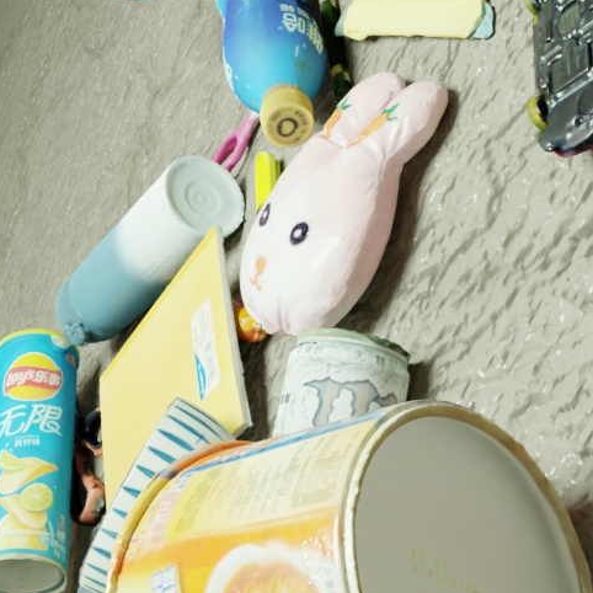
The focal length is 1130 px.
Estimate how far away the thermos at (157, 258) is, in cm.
85.5
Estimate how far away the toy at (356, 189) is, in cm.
61.3
